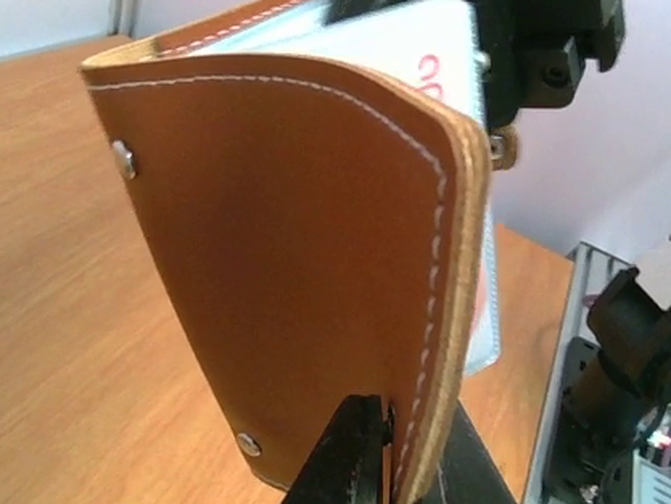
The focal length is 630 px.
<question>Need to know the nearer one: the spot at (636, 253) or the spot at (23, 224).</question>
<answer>The spot at (23, 224)</answer>
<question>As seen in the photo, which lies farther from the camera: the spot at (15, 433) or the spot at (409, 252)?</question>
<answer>The spot at (15, 433)</answer>
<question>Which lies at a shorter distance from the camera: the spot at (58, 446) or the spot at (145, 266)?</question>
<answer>The spot at (58, 446)</answer>
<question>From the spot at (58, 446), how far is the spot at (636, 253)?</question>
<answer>68.0 cm</answer>
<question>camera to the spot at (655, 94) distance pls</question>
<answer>67.6 cm</answer>
